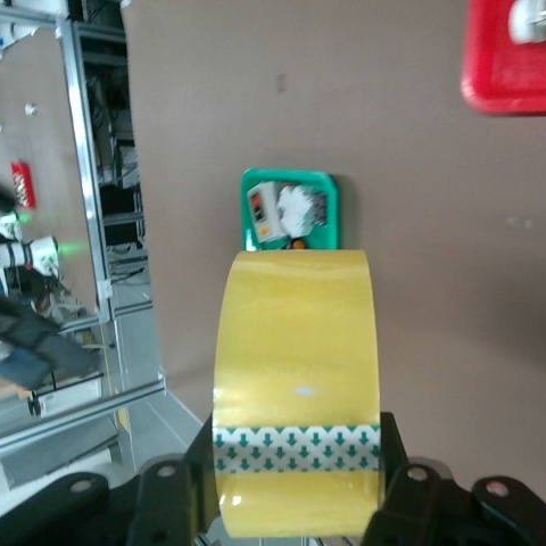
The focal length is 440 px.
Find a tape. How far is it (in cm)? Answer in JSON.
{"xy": [295, 381], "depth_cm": 13.4}
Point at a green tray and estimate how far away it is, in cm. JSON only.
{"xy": [323, 238], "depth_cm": 73.9}
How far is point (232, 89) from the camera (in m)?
0.868
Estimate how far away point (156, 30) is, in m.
1.058
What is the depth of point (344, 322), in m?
0.141
